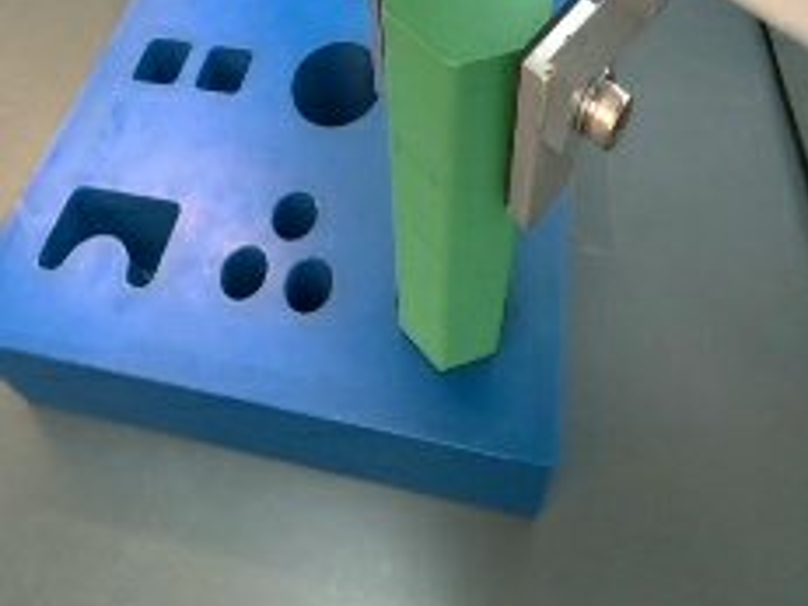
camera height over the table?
Approximately 22.4cm.

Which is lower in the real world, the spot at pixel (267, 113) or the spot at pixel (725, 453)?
The spot at pixel (725, 453).

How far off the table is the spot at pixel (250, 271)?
Approximately 3.9cm.

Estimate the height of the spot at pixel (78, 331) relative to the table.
Approximately 4.9cm.

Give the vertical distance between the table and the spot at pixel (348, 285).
Approximately 4.9cm.

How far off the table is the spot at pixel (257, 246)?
Approximately 4.9cm.

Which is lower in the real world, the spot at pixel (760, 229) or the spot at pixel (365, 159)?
The spot at pixel (760, 229).

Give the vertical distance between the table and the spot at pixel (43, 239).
Approximately 4.9cm.

